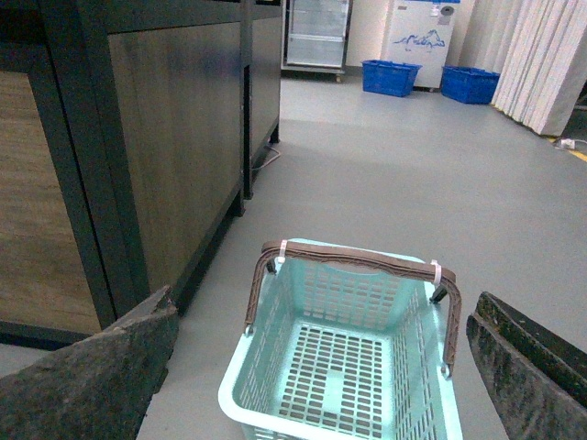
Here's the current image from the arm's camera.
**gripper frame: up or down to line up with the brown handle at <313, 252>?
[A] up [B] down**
B

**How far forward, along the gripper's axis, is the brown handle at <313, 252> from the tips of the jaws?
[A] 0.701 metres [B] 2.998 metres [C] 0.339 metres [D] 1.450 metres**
C

